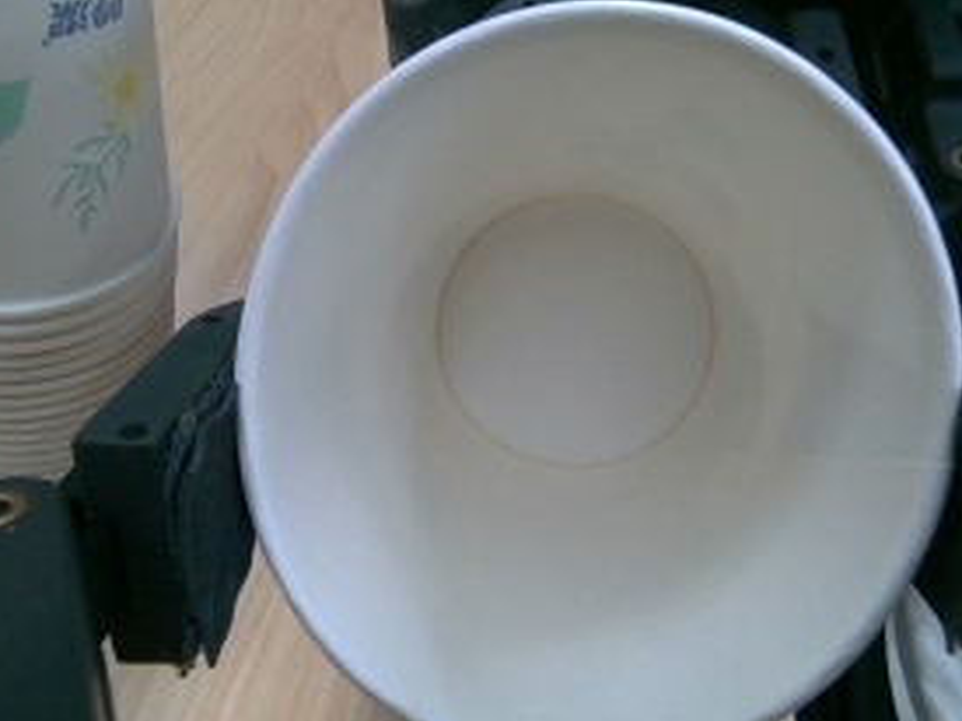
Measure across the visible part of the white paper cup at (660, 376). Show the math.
Real size ~ 7.5 cm
Edge pixels: (239, 376), (960, 376)
Size in the image = 960 - 239 = 721 px
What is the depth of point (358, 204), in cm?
8.6
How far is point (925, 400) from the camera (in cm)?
8.0
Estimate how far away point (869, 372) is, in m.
0.086
